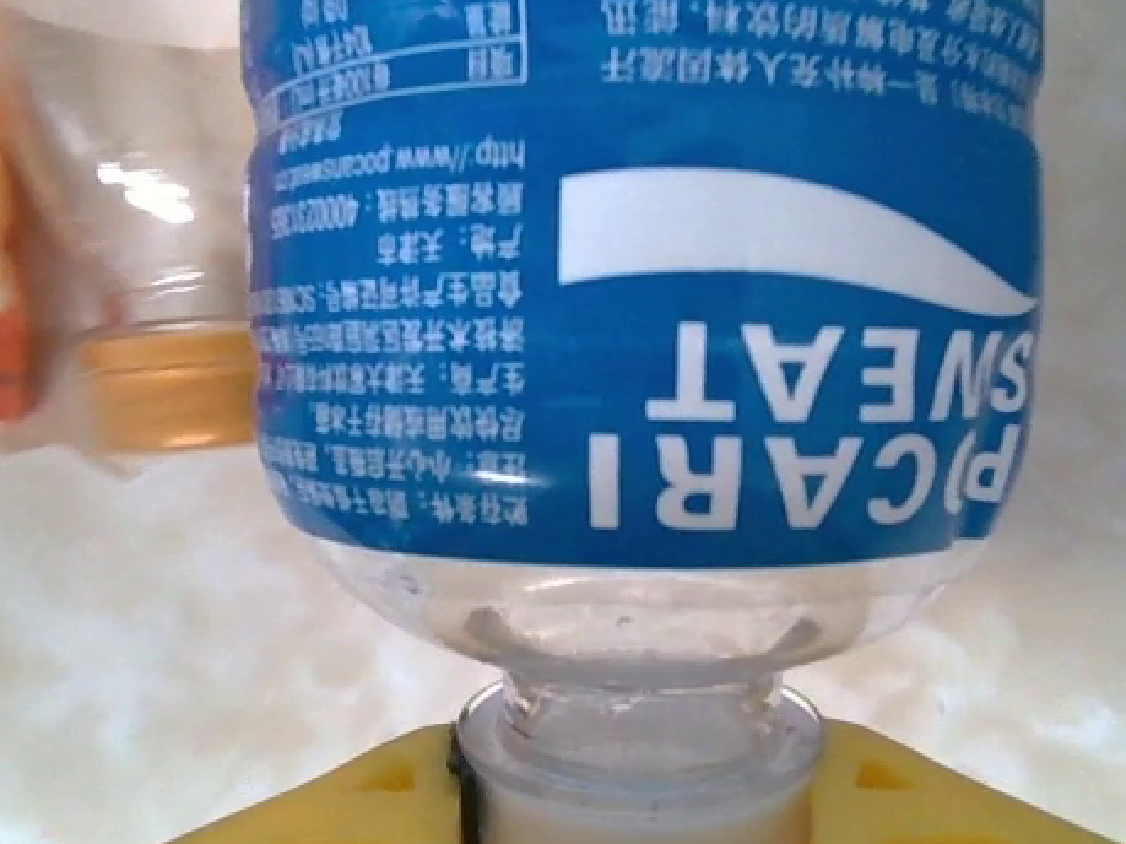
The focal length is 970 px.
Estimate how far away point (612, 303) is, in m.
0.053
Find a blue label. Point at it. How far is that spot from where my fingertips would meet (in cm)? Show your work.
Where the fingertips would meet: at (637, 784), depth: about 9.3 cm
Blue label: at (643, 170), depth: about 5.2 cm
Ahead = object depth - fingertip depth = 5.2 - 9.3 = -4.1 cm
Right of the fingertips: about 0.0 cm
Down from the fingertips: about -4.9 cm
Total distance = sqrt(ahead^2 + right^2 + down^2) = sqrt((-4.1)^2 + 0.0^2 + (-4.9)^2) = 6.4 cm
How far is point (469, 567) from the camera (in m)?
0.060
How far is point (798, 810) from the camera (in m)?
0.074
